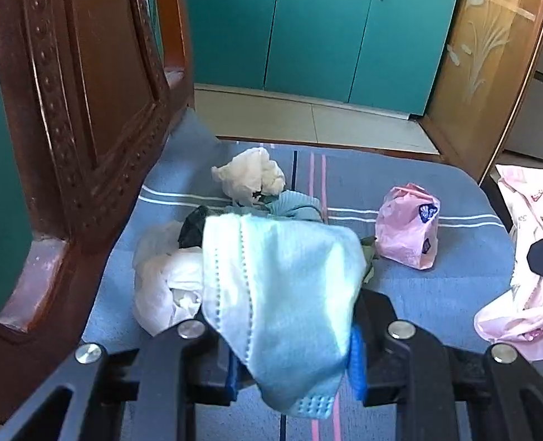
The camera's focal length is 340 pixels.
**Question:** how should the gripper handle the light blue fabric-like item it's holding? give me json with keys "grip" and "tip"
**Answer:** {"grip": "gentle but firm pinch", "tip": "lift it clear of the other items before moving so it doesn't snag or drag them"}

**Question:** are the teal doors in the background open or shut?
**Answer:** the teal doors look shut.

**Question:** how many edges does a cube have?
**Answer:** twelve edges

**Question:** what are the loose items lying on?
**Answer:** they're on a surface covered with a blue cloth that has a few stripes.

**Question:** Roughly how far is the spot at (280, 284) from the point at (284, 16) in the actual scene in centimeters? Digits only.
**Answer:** 152.8

